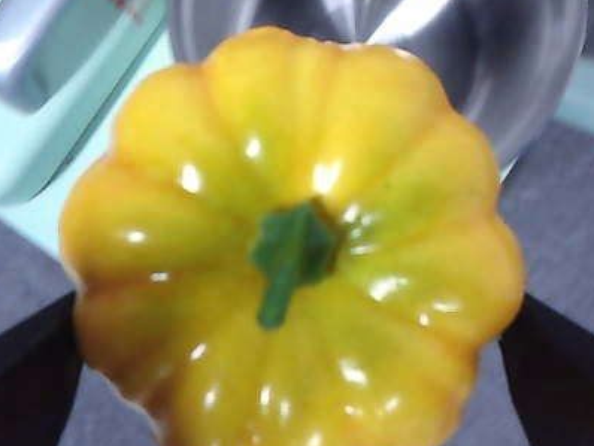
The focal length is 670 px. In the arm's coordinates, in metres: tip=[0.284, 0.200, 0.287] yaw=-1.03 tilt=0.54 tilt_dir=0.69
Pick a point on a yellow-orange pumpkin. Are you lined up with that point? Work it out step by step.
Yellow-orange pumpkin: pixel (294, 255)
Going straight down, the gripper lands at: (296, 311)
Offset right in the picture ≈ 0.003 m
Offset up in the picture ≈ 0.010 m
Picture right, in the arm's axes = (cos(yaw), sin(yaw)) = (cos(-1.03), sin(-1.03)) = (0.515, -0.857)
Picture up, in the arm's axes = (-sin(yaw), cos(yaw)) = (0.857, 0.515)
Move = offset right * picture right + offset up * picture up = 0.003 * (0.515, -0.857) + 0.010 * (0.857, 0.515) = (0.010, 0.003) m
Goal = tip + move = (0.284, 0.200) + (0.010, 0.003) = (0.294, 0.203) m
Length of the move = sqrt(0.010^2 + 0.003^2) = 0.010 m
Lined up (within 0.02 m)? 0.010 < 0.02, so yes
